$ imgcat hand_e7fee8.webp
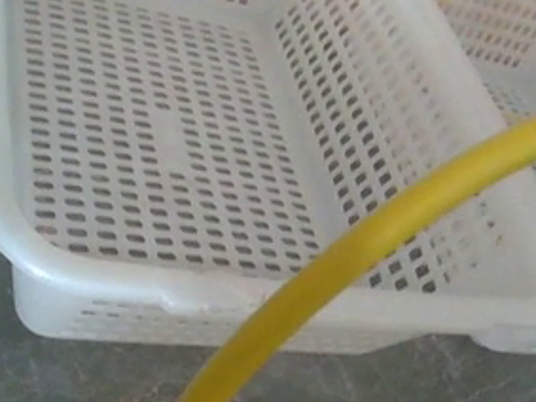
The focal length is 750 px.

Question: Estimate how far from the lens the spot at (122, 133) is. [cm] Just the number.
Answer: 42.4

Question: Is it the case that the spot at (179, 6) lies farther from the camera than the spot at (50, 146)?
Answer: Yes

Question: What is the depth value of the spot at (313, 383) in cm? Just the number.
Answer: 38.7

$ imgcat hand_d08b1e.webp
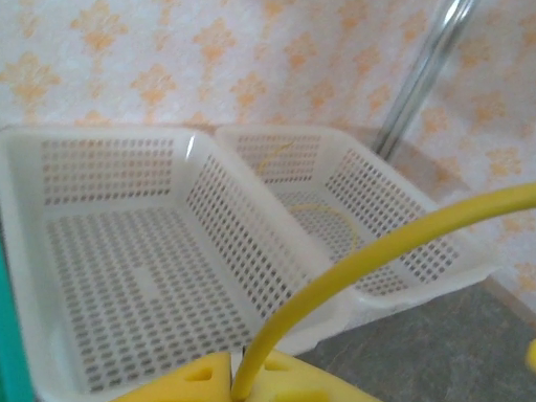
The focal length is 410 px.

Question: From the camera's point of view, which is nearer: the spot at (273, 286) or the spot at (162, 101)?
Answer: spot at (273, 286)

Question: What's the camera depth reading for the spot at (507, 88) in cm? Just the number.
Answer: 67.6

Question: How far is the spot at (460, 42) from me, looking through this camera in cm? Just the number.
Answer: 72.5

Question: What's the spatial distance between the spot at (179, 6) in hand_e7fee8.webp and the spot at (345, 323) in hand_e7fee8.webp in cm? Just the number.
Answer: 32.4

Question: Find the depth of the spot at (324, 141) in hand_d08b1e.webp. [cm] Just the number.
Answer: 71.6

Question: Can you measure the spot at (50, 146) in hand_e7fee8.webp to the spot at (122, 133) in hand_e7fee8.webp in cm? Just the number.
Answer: 4.8

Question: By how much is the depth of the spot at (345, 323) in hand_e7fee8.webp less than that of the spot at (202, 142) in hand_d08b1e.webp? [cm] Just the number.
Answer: 27.2

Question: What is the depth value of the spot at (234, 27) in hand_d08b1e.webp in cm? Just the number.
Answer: 52.5

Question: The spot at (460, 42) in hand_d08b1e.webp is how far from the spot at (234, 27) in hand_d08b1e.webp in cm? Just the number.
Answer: 42.1

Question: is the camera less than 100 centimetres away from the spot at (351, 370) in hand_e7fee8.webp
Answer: Yes

